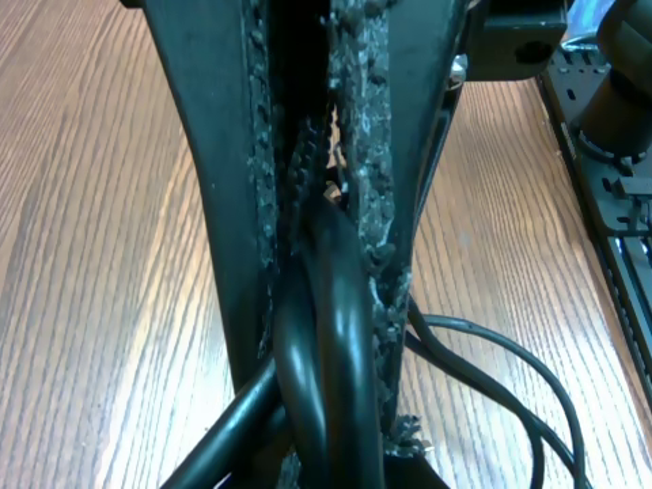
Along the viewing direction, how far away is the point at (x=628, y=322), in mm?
It's about 317 millimetres away.

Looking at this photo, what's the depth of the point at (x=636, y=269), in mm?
Close to 327 millimetres.

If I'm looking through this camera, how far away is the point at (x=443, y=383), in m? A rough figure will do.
0.31 metres from the camera.

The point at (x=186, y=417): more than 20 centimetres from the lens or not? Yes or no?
yes

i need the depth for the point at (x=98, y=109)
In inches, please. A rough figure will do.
It's roughly 18 inches from the lens.

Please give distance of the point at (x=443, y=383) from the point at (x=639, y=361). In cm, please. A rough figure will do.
Looks like 14 centimetres.

